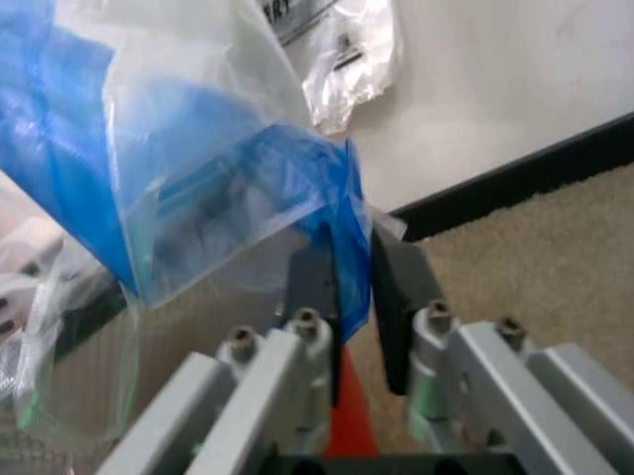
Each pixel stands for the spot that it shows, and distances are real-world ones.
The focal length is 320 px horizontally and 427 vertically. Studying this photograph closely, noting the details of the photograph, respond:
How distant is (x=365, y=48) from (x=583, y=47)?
0.251 m

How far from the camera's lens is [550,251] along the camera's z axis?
381 mm

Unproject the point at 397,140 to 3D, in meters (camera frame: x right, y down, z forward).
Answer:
(0.121, -0.106, 0.457)

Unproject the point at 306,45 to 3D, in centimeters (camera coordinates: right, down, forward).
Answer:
(-0.8, -18.5, 40.8)

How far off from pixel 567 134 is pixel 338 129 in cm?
29.2

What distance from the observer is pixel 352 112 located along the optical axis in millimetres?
460

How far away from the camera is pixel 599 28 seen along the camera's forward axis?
1.177ft

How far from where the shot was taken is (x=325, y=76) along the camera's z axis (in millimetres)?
416

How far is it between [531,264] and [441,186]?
0.457ft

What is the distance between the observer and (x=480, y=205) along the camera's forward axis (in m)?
0.457

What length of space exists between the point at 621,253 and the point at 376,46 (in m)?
0.322

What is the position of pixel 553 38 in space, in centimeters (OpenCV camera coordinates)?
(28.1, -17.6, 37.1)

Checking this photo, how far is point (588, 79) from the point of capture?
1.237ft

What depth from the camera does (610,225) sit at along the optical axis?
0.363 metres

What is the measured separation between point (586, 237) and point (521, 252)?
6.6 centimetres

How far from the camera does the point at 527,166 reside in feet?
1.393

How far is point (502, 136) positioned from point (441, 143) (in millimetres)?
77

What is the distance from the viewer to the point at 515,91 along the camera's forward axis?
0.400 m
